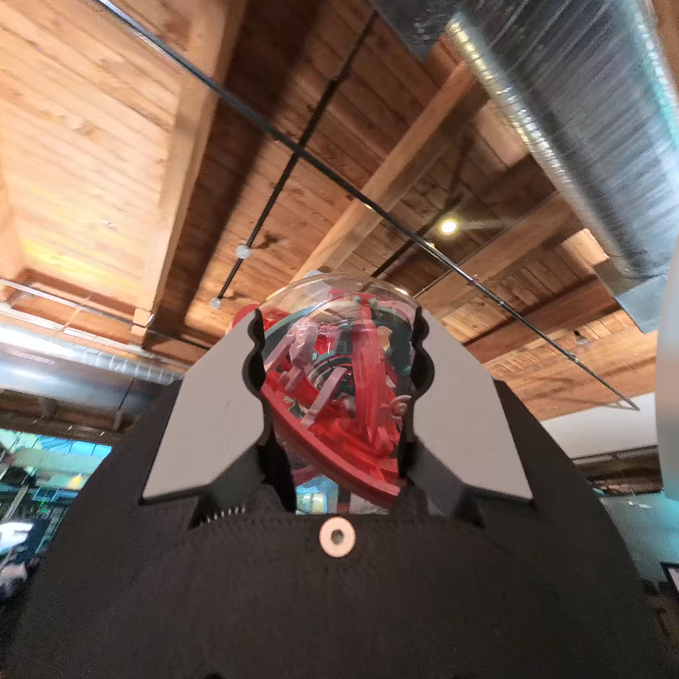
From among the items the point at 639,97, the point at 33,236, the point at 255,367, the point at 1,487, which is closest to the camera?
the point at 255,367

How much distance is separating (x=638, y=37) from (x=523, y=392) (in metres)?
4.219

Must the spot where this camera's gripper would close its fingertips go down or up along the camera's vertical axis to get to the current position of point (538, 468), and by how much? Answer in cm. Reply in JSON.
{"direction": "down", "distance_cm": 4.4}

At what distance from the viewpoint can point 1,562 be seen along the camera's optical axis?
2.172m

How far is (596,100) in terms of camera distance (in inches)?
45.53

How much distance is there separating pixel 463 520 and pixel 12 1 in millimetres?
2994

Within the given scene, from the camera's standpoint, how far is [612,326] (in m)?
3.560

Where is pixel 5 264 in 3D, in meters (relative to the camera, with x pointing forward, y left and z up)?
(2.735, 3.210, 0.721)

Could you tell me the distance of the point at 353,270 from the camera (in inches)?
117.25

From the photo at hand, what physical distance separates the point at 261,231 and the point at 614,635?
2.900 m

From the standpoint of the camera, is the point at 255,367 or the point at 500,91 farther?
the point at 500,91

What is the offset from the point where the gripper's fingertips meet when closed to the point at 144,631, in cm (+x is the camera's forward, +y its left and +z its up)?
(-11.2, 2.7, -5.6)

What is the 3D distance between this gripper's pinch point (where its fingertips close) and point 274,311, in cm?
3.8

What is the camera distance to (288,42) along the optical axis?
1.650 metres

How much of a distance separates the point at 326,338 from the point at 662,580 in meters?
6.139

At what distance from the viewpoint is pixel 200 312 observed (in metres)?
3.586

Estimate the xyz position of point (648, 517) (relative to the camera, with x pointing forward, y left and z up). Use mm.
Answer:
(3877, -4199, -2419)

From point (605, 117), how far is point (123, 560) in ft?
6.250

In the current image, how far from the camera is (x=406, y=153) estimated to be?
186.8 centimetres

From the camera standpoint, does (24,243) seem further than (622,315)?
No

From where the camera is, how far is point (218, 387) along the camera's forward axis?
86mm

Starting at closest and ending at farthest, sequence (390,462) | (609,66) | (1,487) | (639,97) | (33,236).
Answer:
(390,462) < (609,66) < (639,97) < (33,236) < (1,487)

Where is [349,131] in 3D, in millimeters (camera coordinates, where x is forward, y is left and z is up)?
(1991, -70, 1457)

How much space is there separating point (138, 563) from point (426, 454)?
2.33 inches

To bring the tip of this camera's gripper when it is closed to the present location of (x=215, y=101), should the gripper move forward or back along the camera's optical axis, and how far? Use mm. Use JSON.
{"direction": "forward", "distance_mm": 1632}

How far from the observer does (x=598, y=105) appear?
117.3 cm

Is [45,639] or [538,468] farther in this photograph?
[538,468]
